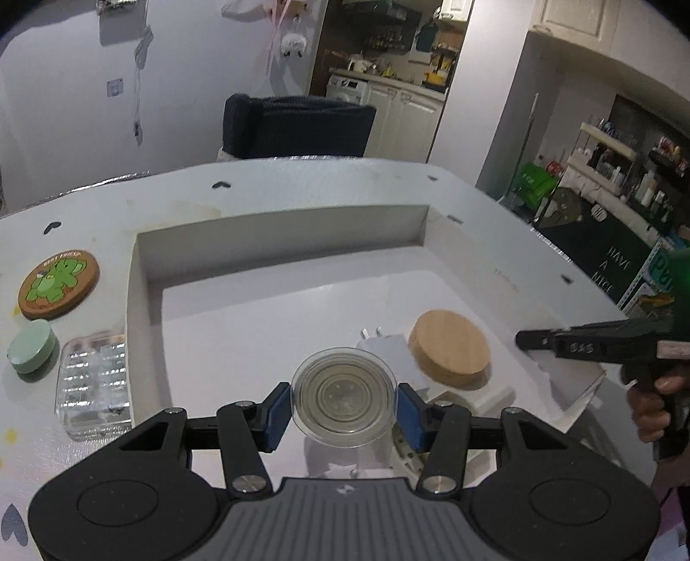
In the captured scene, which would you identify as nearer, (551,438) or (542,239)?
(551,438)

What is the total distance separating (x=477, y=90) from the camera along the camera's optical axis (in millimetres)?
1371

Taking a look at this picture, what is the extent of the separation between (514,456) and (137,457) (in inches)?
3.63

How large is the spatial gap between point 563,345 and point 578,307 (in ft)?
0.743

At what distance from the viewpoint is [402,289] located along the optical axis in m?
0.305

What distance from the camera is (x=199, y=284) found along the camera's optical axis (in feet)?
0.842

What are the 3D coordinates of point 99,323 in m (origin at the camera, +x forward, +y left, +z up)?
(0.205, 0.198, -0.007)

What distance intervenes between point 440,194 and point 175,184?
0.446m

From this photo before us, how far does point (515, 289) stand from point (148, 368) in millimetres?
315

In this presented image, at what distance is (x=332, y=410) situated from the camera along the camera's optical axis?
0.467ft

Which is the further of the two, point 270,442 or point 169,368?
point 169,368

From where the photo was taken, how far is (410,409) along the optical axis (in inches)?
4.41

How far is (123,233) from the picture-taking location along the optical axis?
29.4 centimetres

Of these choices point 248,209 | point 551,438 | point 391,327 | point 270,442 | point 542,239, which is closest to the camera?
point 551,438

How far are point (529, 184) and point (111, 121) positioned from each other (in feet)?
6.682

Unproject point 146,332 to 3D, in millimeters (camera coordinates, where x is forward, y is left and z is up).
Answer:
(199, 141, -12)

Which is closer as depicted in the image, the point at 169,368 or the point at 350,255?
the point at 169,368

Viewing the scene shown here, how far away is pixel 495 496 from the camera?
0.053 meters

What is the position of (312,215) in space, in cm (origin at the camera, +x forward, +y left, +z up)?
(29.4, 3.0, 9.4)

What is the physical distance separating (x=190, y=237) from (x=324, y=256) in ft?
0.439

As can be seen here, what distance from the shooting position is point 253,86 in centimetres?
84.6

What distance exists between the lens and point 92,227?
293 millimetres

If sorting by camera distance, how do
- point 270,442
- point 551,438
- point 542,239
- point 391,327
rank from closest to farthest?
point 551,438 → point 270,442 → point 391,327 → point 542,239
